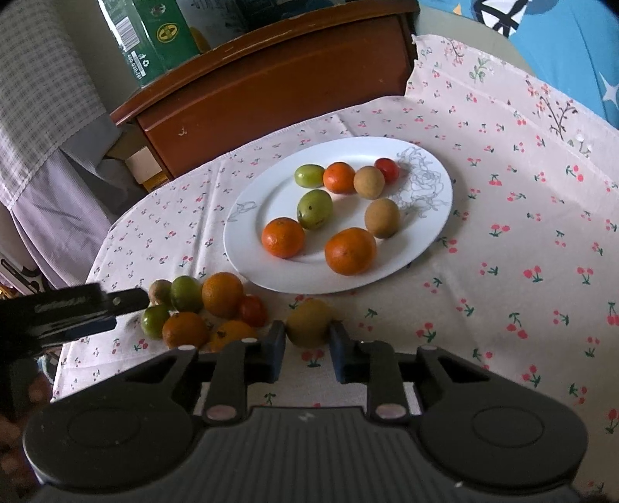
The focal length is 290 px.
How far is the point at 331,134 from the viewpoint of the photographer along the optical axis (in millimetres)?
357

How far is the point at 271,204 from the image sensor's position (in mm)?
280

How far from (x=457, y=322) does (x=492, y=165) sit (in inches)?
6.85

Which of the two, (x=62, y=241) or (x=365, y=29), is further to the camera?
(x=62, y=241)

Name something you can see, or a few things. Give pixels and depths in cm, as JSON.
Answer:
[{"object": "green carton", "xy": [151, 35], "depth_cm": 26.2}, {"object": "yellow-brown fruit", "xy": [307, 323], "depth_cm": 13.7}]

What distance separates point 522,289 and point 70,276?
2.670 ft

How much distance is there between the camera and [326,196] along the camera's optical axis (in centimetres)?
22.5

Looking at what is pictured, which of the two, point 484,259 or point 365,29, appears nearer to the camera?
point 484,259

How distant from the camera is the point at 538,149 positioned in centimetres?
18.2

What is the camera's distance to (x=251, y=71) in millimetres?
336

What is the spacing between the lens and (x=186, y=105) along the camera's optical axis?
0.359m

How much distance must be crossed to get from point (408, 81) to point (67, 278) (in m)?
0.821

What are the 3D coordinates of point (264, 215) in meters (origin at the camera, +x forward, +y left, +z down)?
(0.270, 0.040, -0.042)

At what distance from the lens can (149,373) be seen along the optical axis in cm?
7.0

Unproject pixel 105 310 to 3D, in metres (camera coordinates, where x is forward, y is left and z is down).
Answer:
(0.152, 0.130, 0.033)

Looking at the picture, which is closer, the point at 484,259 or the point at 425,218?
the point at 484,259

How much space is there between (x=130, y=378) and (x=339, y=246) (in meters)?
0.133

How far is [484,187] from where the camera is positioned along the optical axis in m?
0.207
